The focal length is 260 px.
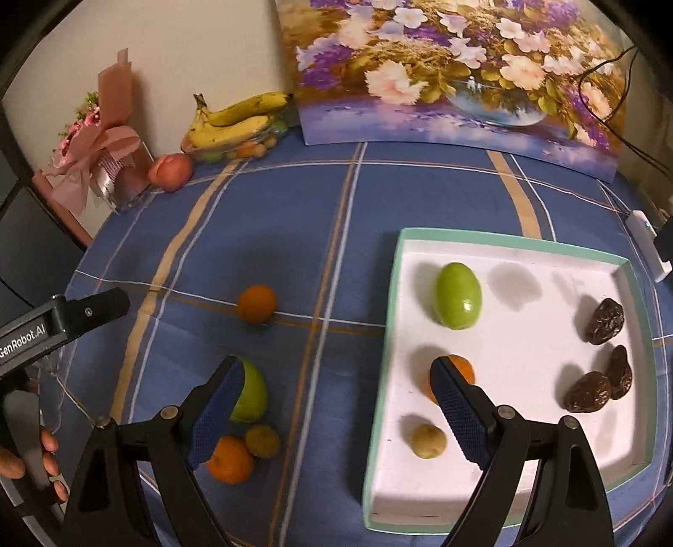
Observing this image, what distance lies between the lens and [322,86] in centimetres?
29.8

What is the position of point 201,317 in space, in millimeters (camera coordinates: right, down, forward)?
(-137, 30, 240)

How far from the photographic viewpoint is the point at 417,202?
10.32 inches

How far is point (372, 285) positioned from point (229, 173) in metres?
0.327

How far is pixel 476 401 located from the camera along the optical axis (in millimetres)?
73

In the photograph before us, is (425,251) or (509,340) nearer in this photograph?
(509,340)

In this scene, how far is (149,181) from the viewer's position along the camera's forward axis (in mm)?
428

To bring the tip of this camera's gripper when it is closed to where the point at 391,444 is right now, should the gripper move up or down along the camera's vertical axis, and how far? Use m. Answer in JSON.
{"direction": "down", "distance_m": 0.072}

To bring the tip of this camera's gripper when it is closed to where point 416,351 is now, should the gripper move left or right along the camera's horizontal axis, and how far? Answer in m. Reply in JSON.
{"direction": "right", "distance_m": 0.061}

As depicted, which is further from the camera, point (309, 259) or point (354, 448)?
point (309, 259)

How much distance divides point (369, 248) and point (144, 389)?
11.17 inches

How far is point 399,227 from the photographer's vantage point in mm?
250

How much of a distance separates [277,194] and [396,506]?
0.352 metres

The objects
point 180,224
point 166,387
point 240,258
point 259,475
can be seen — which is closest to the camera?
point 259,475

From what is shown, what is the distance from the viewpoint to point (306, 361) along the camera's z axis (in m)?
0.201

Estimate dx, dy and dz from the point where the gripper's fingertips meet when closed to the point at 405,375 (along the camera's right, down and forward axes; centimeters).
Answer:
(5.1, 2.8, 4.9)

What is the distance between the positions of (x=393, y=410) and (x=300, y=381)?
0.074 m

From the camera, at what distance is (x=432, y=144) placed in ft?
1.078

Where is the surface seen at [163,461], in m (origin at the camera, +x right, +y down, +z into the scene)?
(-0.046, 0.046, 0.046)

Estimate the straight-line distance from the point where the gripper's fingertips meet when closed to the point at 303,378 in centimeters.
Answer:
7.7

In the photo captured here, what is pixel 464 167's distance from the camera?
0.936 ft

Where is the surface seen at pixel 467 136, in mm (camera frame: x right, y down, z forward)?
(199, -230, 302)

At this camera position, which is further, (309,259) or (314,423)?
(309,259)

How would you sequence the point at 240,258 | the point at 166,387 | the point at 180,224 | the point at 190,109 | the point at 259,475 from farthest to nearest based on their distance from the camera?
the point at 190,109, the point at 180,224, the point at 240,258, the point at 166,387, the point at 259,475

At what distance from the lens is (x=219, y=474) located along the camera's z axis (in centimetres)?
13.5

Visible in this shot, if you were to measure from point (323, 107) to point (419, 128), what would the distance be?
0.489ft

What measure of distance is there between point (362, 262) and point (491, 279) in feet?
0.402
